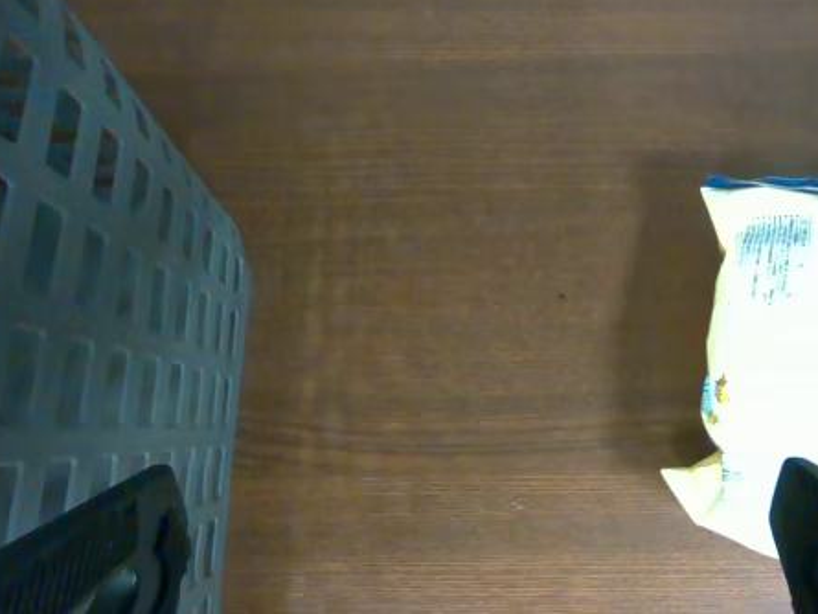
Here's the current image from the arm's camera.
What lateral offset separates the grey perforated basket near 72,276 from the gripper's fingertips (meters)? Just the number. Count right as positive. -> -0.127
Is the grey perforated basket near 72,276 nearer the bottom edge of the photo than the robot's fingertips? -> no
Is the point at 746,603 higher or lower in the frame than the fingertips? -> lower
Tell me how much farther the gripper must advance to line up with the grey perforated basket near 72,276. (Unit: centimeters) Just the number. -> 9.5
